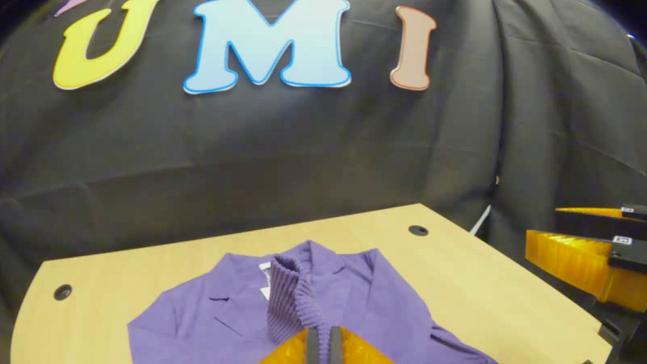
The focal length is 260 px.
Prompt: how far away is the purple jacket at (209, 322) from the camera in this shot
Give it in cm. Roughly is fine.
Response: 32 cm or so.

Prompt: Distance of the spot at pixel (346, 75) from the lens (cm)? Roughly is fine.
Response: The depth is 62 cm.

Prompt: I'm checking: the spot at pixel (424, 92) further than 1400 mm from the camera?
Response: no

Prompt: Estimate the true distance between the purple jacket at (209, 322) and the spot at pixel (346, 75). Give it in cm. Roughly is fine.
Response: About 68 cm, straight-line.

